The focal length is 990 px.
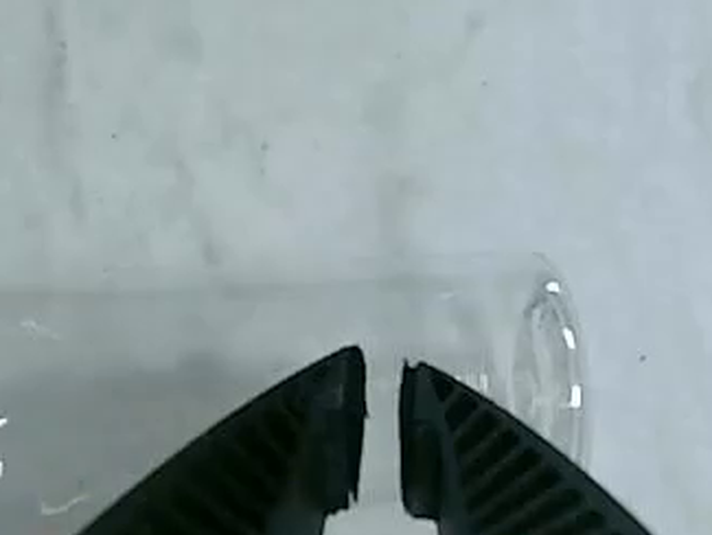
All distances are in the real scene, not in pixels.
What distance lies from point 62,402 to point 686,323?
0.119 metres

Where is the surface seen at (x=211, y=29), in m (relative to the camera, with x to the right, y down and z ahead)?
(-0.030, -0.049, 0.209)

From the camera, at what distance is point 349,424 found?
0.131m

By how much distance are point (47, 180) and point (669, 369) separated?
0.125m

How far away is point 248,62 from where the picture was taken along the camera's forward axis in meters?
0.207

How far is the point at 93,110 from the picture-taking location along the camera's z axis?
0.656 ft

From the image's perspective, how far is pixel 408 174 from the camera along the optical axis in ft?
0.657

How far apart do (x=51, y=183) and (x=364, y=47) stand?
69 millimetres

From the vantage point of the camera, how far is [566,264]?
19.6 cm

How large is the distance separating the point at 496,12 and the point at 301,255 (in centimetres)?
7.2

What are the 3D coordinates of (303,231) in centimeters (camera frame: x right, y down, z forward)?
(-1.0, -0.7, 19.4)

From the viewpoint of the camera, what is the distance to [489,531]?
0.344 ft

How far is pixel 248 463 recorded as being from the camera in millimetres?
116

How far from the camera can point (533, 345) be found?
0.190 m

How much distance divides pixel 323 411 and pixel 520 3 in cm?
12.6

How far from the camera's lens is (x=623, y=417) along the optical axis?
7.33 inches

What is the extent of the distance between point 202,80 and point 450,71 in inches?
2.02

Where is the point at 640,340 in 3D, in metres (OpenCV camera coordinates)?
(0.056, 0.014, 0.191)
